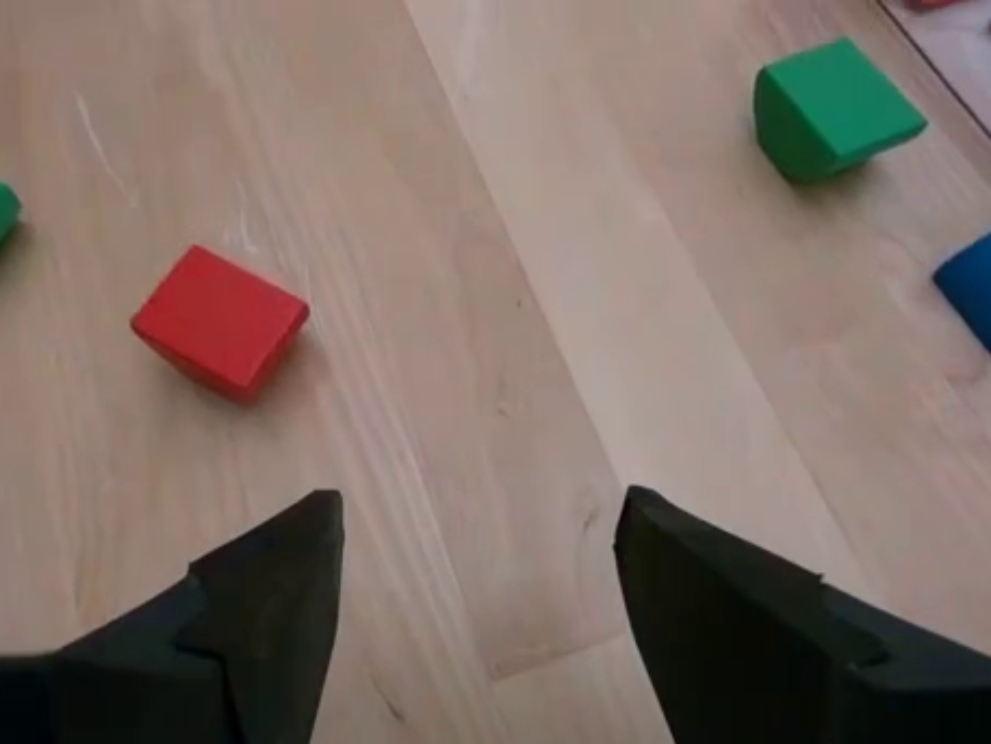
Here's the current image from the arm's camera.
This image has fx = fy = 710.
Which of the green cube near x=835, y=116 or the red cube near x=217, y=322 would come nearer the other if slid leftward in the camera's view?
the green cube
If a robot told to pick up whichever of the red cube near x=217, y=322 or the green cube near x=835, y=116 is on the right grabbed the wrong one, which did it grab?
the red cube
